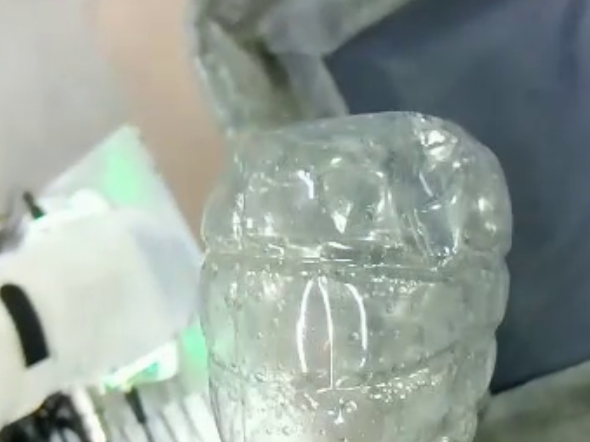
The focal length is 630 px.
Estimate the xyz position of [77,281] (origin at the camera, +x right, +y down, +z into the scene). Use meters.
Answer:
(-0.162, 0.042, 0.454)

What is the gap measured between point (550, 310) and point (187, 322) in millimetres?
341

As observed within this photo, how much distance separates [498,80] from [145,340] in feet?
1.178

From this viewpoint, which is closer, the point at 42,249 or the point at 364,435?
the point at 364,435

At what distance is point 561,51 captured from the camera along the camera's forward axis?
283 millimetres

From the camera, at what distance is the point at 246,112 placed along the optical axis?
284 millimetres

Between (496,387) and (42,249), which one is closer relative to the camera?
(496,387)

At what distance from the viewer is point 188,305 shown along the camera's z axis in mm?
552

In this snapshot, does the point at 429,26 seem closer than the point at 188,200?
Yes

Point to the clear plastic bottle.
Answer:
[345, 343]

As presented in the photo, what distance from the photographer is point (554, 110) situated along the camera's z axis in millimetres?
289

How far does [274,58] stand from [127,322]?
264mm

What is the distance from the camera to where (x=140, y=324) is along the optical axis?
510 mm

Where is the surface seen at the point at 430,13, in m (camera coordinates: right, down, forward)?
(0.066, -0.105, 0.304)

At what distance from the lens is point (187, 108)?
374 mm

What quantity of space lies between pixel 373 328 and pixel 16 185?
1.745 m

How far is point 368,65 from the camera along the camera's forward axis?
322 millimetres

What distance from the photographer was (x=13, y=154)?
5.368ft
